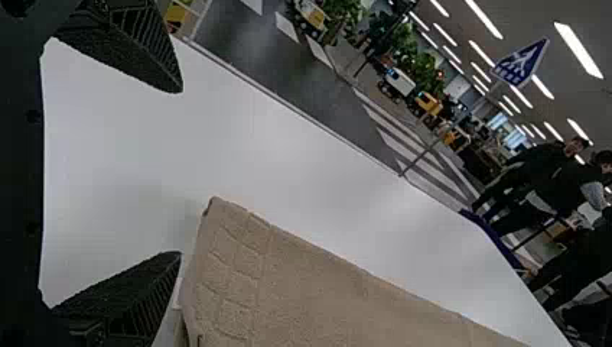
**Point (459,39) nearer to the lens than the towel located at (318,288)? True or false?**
False

